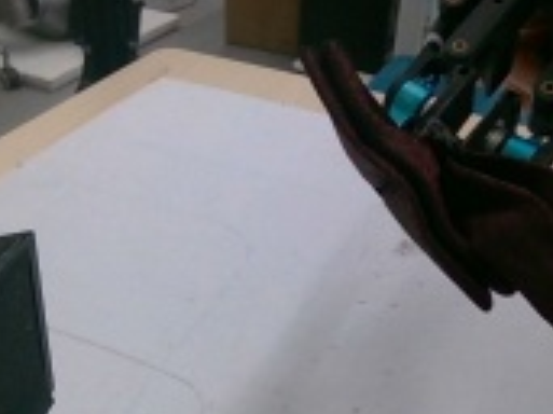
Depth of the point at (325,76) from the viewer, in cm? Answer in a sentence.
The distance from the camera to the point at (325,76) is 14.0 cm.
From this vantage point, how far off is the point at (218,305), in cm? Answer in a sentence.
The camera's distance to the point at (218,305) comes out to 40.6 cm.
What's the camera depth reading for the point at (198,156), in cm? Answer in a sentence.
The point at (198,156) has a depth from the camera of 54.9 cm.
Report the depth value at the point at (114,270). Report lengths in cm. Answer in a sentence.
The distance between the lens and the point at (114,270) is 42.9 cm.
